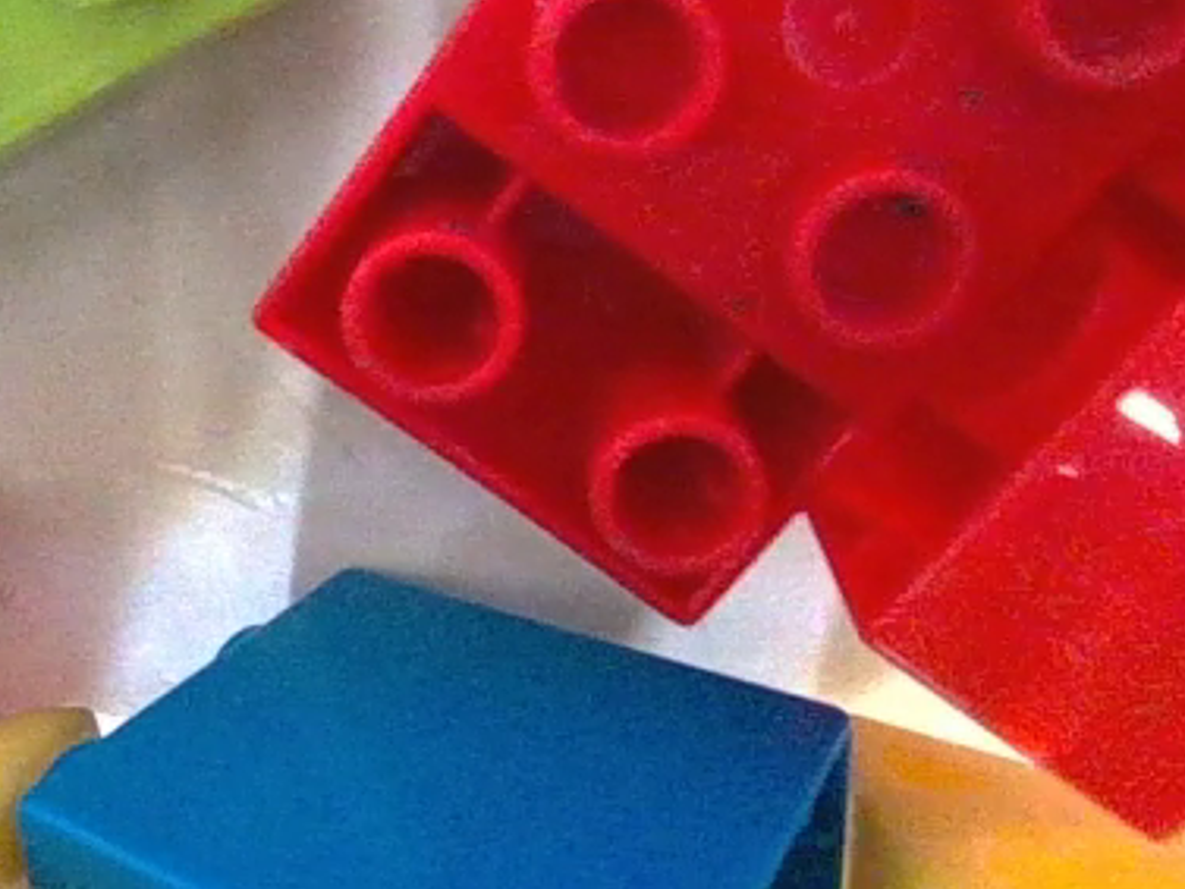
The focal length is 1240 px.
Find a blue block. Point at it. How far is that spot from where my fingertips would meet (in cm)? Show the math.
Where the fingertips would meet: at (439, 772), depth ≈ 9.3 cm
Blue block: at (419, 818), depth ≈ 6.9 cm
Forward = object depth - fingertip depth = 6.9 - 9.3 = -2.4 cm
Right of the fingertips ≈ -0.1 cm
Down from the fingertips ≈ -0.7 cm
Distance = √(forward² + right² + down²) = √((-2.4)² + (-0.1)² + (-0.7)²) = 2.5 cm
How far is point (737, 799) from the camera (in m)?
0.071
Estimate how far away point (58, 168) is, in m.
0.087
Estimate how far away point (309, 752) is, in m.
0.074
